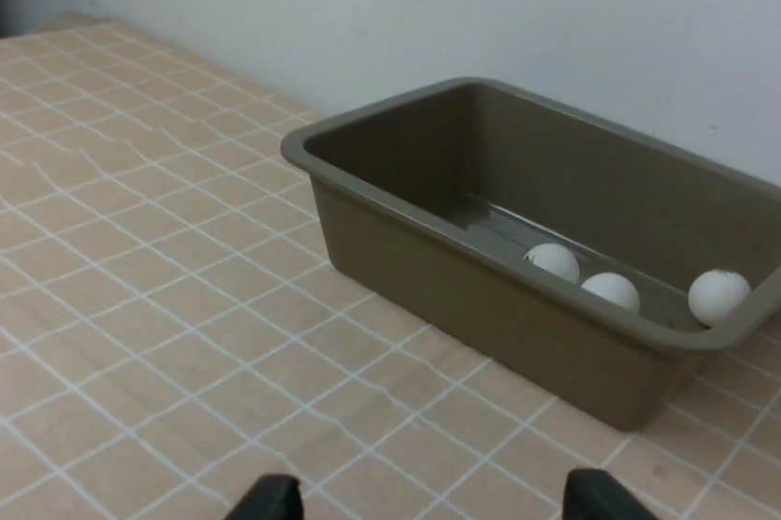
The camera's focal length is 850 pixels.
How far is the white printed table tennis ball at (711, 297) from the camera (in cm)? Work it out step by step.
Physical size ≈ 3.8 cm
Edge pixels: (694, 316), (735, 273)
Apparent size = √((735 − 694)² + (316 − 273)²) = 59 px
Distance from the camera = focal length × physical size ÷ apparent size = 850 × 3.8 ÷ 59 = 54.7 cm
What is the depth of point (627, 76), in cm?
61.0
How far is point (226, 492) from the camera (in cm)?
41.6
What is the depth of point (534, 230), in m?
0.67
